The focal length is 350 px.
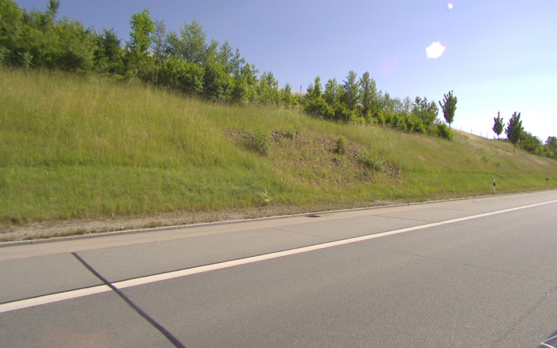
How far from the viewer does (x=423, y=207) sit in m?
16.1

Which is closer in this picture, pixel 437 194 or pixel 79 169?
pixel 79 169

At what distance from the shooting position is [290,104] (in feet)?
100

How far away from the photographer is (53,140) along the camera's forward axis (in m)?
11.7

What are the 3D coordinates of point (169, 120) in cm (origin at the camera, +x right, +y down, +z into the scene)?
(-550, -257, 1737)

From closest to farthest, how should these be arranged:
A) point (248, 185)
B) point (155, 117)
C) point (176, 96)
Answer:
point (248, 185) < point (155, 117) < point (176, 96)

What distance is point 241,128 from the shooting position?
21.5m

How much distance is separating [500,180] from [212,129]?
30.5 metres

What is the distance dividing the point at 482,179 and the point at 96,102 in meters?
32.2

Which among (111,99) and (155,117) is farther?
(155,117)

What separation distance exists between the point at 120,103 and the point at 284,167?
851cm

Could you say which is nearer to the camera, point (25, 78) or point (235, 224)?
point (235, 224)

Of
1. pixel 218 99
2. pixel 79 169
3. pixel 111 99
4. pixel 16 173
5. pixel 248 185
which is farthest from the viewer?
pixel 218 99

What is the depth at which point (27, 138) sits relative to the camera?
11528mm

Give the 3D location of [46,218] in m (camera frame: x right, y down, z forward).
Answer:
(-5.85, 1.07, 8.65)

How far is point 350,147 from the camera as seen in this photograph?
86.7ft

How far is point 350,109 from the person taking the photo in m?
33.9

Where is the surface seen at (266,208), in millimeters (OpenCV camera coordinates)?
(-454, 1237, 12740)

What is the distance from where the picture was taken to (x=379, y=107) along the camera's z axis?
44.1 m

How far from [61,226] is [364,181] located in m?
15.6

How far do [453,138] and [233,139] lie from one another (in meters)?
41.3

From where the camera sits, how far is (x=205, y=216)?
35.3ft

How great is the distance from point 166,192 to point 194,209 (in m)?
1.28
